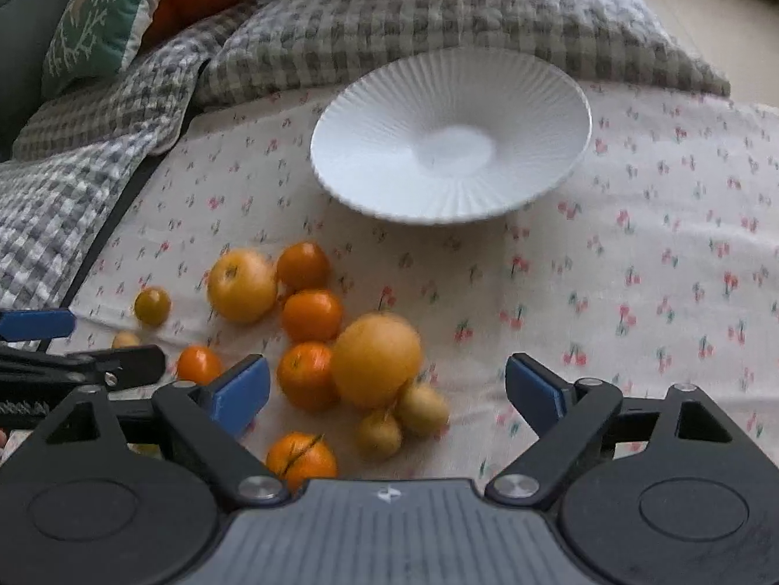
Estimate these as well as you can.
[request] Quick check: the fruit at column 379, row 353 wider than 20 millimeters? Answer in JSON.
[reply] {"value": true}
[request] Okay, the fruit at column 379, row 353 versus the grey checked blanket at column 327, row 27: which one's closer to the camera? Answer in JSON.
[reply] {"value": "fruit"}
